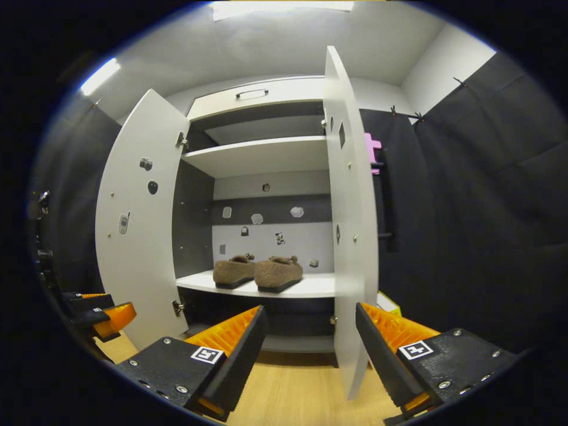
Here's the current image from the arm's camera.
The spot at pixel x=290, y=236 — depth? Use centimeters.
roughly 69.3 centimeters
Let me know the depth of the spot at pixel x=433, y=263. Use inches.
roughly 25.7 inches
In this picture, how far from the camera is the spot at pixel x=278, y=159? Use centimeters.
roughly 59.1 centimeters
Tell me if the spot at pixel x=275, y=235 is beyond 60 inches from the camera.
no
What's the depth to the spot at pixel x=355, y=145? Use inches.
roughly 7.1 inches
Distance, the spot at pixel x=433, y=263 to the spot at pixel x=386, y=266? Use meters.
roughly 0.263 meters
